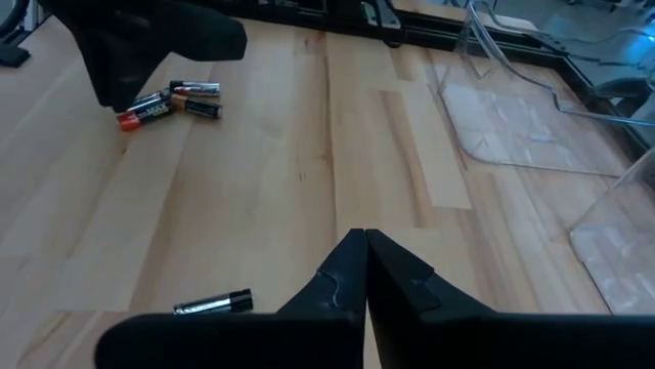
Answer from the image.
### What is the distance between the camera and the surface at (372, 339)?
About 22.4 centimetres.

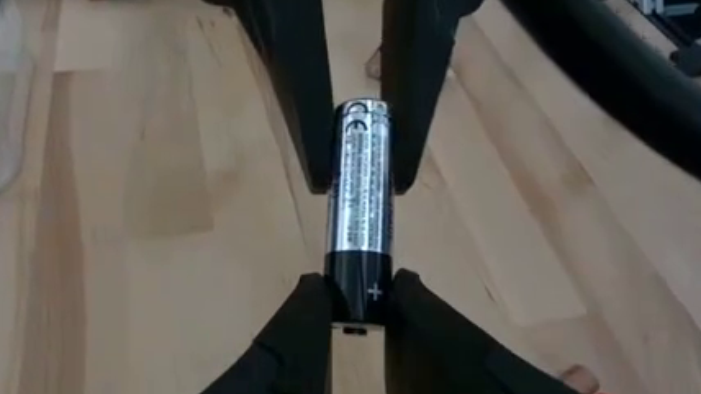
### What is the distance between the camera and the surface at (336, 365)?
About 24.0 centimetres.

